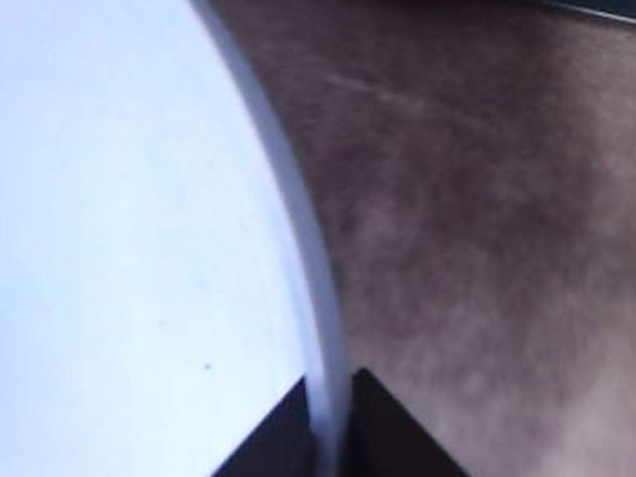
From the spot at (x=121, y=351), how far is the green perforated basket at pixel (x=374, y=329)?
The camera can't see the green perforated basket from here.

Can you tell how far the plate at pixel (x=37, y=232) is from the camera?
17.4 cm

